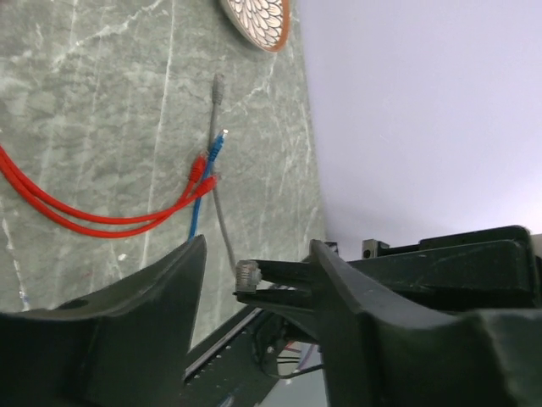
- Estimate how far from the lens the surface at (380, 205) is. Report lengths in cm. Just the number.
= 73.9
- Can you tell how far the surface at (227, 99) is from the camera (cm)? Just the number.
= 46.9
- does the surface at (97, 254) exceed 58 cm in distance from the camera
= No.
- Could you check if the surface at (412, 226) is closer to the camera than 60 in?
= Yes.
